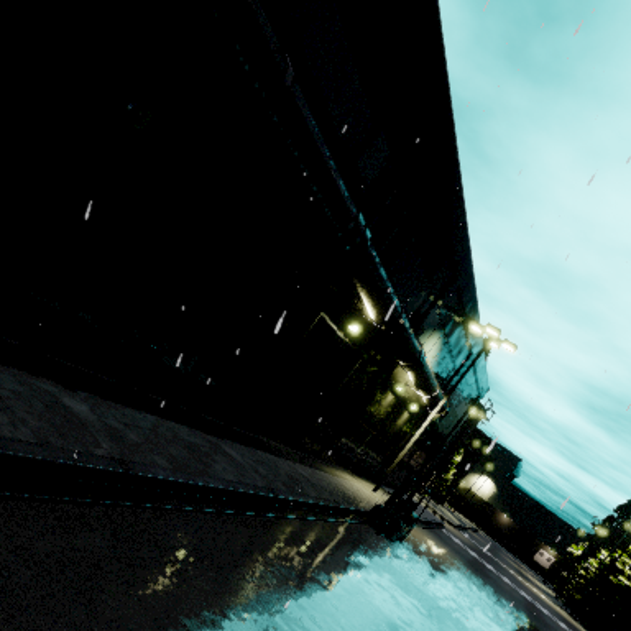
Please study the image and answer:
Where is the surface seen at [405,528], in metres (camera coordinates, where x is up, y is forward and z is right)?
(-7.81, 18.12, 3.21)

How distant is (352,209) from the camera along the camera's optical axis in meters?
12.5

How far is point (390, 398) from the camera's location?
1036 inches

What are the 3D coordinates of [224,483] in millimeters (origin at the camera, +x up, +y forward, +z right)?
(-3136, 9127, -1671)

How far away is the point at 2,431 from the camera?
5.40 meters

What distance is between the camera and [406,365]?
21.5m

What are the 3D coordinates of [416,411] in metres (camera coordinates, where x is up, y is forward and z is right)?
(-6.10, 31.40, 6.02)

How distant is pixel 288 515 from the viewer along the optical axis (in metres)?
11.1

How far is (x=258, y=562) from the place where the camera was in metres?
7.57

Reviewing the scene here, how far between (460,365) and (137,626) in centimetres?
3074

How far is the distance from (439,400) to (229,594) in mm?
23045

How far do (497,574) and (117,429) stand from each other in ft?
114

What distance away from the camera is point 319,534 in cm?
1166

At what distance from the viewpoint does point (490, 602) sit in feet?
66.8

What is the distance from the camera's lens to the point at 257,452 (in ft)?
46.6
